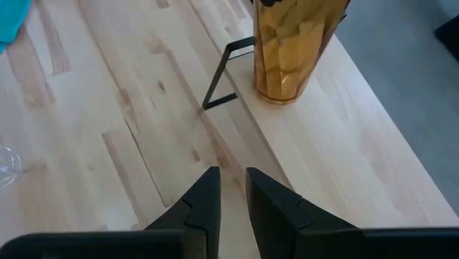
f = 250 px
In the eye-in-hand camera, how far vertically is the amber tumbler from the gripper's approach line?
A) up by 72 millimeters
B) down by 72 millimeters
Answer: A
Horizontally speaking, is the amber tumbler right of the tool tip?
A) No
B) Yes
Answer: B
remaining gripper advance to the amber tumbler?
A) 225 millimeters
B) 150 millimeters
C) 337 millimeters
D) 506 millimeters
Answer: B
